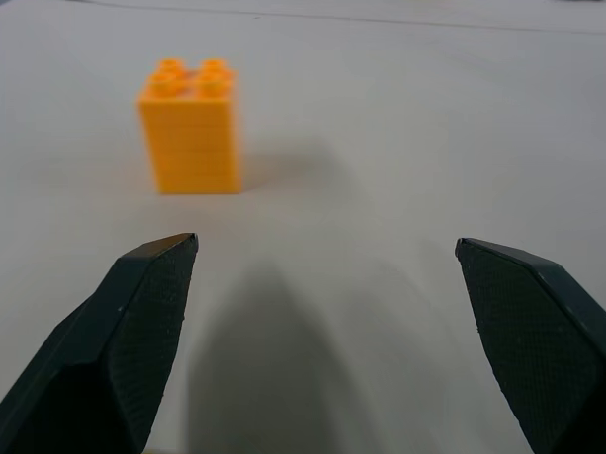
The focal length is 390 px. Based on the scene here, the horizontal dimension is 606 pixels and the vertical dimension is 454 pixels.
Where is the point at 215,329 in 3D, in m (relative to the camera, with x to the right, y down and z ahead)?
(-0.024, 0.028, 0.107)

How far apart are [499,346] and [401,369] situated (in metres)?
0.027

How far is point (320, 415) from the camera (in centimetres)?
9.3

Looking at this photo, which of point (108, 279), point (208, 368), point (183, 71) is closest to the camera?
point (108, 279)

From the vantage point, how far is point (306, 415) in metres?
0.094

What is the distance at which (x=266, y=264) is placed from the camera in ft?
0.407

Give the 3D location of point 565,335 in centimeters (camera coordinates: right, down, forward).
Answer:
(4.3, 1.8, 6.3)

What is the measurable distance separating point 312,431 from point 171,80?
4.64 inches

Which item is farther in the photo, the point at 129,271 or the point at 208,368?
the point at 208,368

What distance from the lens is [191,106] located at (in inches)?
5.13

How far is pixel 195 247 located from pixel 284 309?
0.109 ft

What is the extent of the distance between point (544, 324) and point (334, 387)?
0.169 feet

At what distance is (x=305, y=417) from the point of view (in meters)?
0.093

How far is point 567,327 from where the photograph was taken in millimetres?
63

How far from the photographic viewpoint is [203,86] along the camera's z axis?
0.131m

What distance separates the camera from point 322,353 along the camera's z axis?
0.343ft

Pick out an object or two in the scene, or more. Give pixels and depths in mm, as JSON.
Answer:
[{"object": "orange cube", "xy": [191, 125], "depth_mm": 134}]
